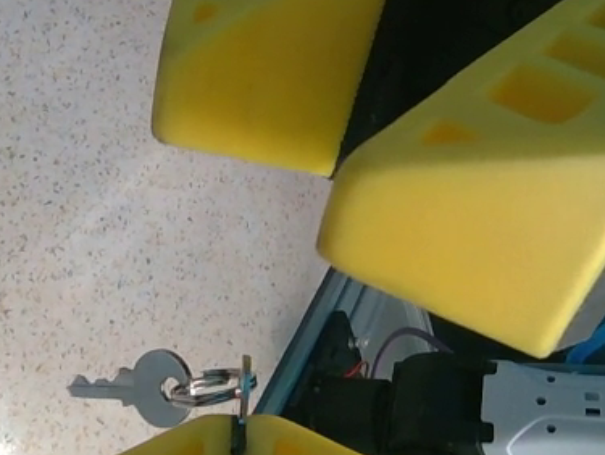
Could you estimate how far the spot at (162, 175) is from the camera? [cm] around 38.7cm
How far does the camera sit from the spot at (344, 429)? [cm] around 48.5cm
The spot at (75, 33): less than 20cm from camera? no
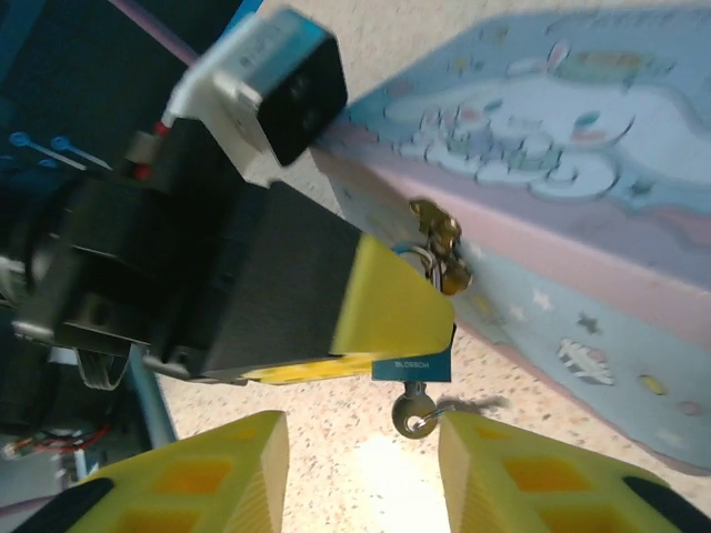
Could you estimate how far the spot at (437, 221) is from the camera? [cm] around 13.2cm
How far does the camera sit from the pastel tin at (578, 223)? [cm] around 9.5cm
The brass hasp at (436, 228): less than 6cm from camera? no
